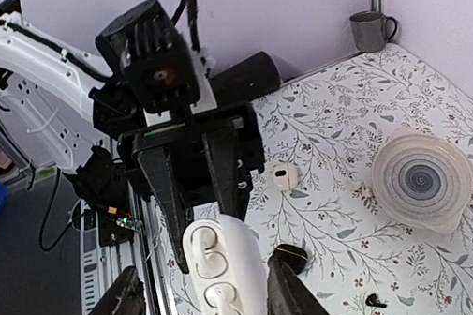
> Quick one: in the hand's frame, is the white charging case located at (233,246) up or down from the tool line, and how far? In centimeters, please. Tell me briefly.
You'd move 3.2 centimeters down.
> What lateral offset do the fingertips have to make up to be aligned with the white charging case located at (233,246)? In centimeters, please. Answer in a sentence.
Seen from the wrist camera, the white charging case located at (233,246) is offset from the fingertips by 1.5 centimeters to the right.
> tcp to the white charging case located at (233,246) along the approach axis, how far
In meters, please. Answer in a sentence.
Projected onto the approach axis, the distance from the fingertips to the white charging case located at (233,246) comes to 0.043 meters.
